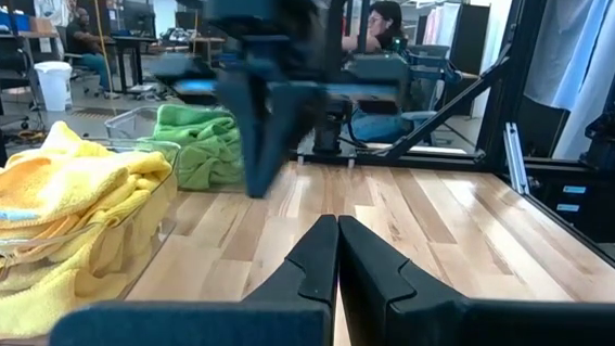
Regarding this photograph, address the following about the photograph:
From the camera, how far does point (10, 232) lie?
9.90 inches

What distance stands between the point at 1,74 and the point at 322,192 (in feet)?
17.469

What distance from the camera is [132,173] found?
34.6cm

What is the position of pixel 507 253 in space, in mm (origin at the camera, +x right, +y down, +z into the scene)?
(263, 106, 460)

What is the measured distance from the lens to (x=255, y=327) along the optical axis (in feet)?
0.114

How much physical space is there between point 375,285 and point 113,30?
19.346 ft

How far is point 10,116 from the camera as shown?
437.4cm

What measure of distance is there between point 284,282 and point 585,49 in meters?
3.310

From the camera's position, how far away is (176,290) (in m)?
0.362

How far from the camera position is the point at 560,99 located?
110.10 inches

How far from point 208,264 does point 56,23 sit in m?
5.422

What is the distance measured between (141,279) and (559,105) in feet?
11.009

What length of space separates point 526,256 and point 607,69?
102.30 inches

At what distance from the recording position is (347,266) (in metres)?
0.087

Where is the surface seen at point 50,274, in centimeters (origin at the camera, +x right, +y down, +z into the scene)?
(-18.9, 7.5, 25.6)

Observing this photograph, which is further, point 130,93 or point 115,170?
point 130,93

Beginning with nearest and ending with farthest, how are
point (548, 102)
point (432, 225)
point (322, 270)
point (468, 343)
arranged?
point (468, 343), point (322, 270), point (432, 225), point (548, 102)

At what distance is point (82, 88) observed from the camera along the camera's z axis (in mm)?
5256

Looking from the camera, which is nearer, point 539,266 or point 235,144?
point 539,266

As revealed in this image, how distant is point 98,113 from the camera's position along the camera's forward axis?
4940 mm

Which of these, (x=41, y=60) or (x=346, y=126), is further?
(x=41, y=60)

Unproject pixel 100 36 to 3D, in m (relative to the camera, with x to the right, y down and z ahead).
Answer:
(-2.883, -1.903, 4.844)

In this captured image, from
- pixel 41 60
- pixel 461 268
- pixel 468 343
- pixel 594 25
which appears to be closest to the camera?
pixel 468 343
